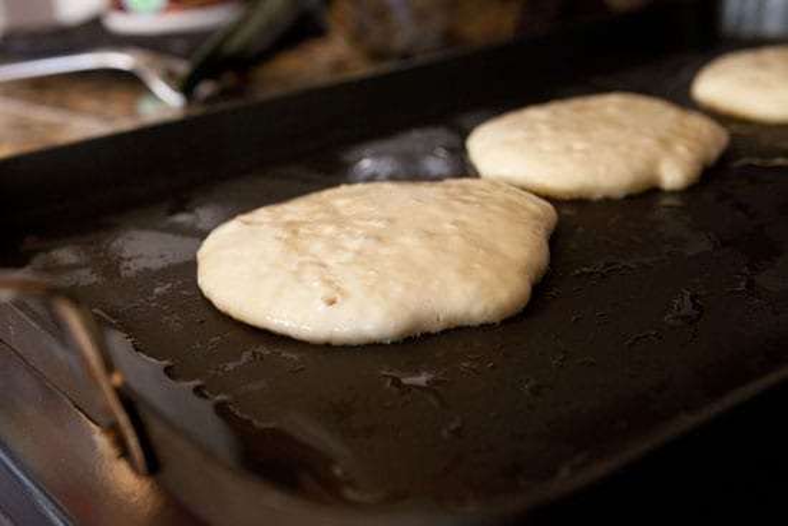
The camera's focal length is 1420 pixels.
### What is the true length of the small pancake near column 596, row 145, not its size in pixels?
[A] 5.7 cm
[B] 11.0 cm
[B]

